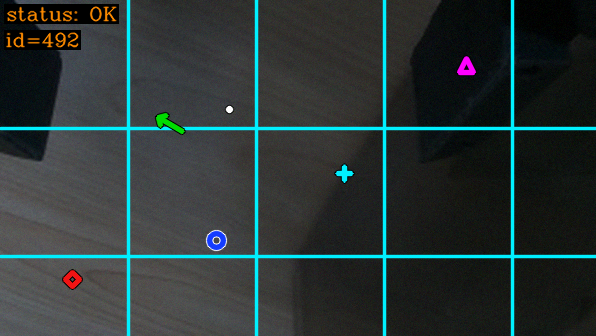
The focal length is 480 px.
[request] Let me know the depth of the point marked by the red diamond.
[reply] 16.2 centimeters
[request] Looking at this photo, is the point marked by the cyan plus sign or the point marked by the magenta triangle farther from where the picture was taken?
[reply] The point marked by the cyan plus sign
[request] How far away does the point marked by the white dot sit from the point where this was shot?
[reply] 14.3 centimeters
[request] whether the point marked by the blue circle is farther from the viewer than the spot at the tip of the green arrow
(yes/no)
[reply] Yes
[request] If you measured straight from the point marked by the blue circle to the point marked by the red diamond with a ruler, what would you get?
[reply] 5.1 centimeters
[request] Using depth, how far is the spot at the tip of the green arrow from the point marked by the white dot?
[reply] 2.1 centimeters
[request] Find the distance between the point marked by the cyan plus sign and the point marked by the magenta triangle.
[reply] 8.5 centimeters
